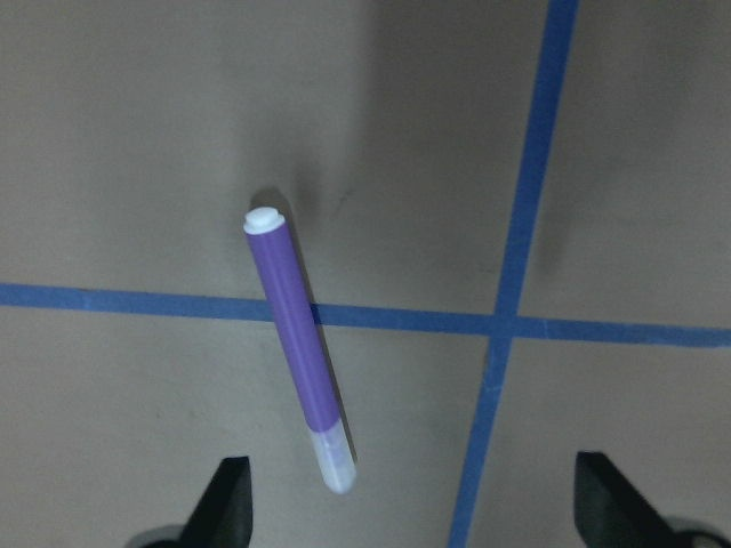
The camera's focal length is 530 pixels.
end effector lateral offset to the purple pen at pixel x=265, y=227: 5 cm to the left.
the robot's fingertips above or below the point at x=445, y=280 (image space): Below.
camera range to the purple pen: 19 cm.
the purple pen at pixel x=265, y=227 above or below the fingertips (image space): Above.
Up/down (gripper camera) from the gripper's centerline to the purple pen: Up.
